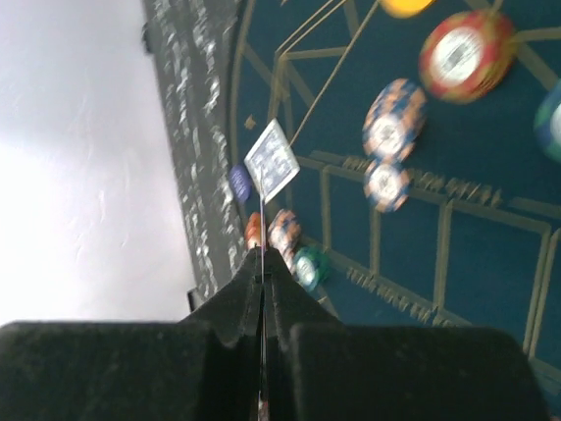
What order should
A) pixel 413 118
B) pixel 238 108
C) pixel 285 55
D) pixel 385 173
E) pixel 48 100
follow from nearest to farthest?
pixel 413 118 → pixel 385 173 → pixel 285 55 → pixel 238 108 → pixel 48 100

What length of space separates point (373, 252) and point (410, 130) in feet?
0.399

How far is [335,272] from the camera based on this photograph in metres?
0.389

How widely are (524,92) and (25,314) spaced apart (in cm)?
85.7

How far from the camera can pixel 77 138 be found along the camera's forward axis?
69.6 centimetres

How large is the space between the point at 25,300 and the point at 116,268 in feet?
0.567

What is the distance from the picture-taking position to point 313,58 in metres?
0.328

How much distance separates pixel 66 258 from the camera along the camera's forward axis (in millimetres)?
743

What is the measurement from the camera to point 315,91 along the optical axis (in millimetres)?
338

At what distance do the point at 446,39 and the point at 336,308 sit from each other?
0.922 ft

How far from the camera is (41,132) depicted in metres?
0.661

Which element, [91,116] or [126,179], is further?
[126,179]

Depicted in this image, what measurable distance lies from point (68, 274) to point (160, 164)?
0.287 m

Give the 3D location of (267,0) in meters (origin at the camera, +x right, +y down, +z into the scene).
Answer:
(-0.012, -0.198, 0.357)

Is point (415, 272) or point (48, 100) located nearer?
point (415, 272)

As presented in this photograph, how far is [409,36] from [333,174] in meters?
0.133

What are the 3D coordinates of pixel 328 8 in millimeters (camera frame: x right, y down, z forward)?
(37, -158, 298)

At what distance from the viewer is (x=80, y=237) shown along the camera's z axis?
0.749m

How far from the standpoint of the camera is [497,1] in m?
0.200

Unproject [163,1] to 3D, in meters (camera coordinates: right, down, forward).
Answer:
(-0.180, -0.321, 0.576)

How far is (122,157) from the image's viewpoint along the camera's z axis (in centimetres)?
74.8

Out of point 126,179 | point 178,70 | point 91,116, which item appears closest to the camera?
point 178,70
